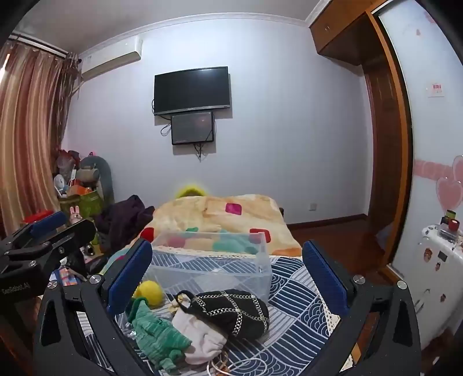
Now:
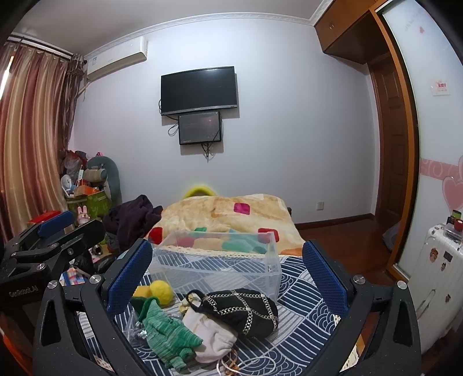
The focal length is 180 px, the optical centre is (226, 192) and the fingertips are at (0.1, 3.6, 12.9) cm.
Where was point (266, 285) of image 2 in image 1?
[257, 286]
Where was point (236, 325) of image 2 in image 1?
[226, 326]
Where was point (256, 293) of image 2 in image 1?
[246, 294]
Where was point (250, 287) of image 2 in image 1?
[240, 288]
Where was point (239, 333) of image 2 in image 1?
[229, 334]
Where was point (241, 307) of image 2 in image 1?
[230, 308]
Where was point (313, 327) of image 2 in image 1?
[304, 328]
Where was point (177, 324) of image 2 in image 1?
[166, 325]
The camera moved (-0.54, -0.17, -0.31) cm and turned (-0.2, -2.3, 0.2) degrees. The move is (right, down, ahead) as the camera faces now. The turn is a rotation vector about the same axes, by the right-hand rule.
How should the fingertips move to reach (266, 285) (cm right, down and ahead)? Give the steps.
Match in image 1: (257, 286)
Lens distortion: too large to triangulate
Depth by eye ≈ 26.8 cm
Right of the camera ≈ 6.8 cm
Down from the camera ≈ 15.8 cm
From the fingertips = (right, down, depth) − fingertips = (6.8, 15.8, 26.8) − (0.1, 3.6, 12.9) = (6.7, 12.2, 13.9) cm
Between the fingers? no
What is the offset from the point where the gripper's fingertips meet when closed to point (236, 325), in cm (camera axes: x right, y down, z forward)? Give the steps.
Match in image 1: (226, 326)
Lens distortion: too large to triangulate
Depth by eye ≈ 18.9 cm
Right of the camera ≈ 1.4 cm
Down from the camera ≈ 17.6 cm
From the fingertips = (right, down, depth) − fingertips = (1.4, 17.6, 18.9) − (0.1, 3.6, 12.9) = (1.3, 14.0, 6.0) cm
Between the fingers? no
